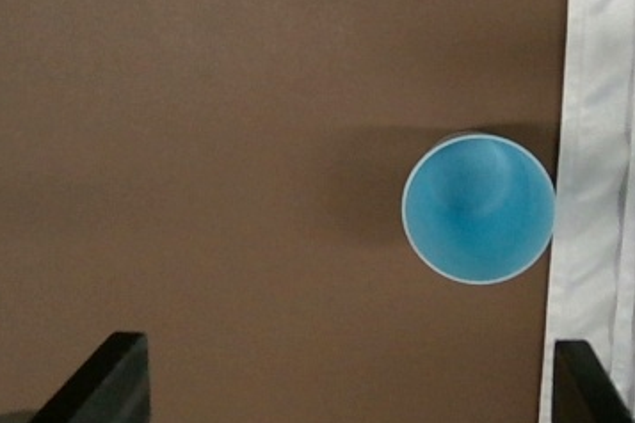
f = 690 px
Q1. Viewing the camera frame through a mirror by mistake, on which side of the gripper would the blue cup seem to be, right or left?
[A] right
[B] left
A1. [B]

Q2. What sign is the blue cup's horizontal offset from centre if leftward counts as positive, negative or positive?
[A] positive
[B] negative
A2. [B]

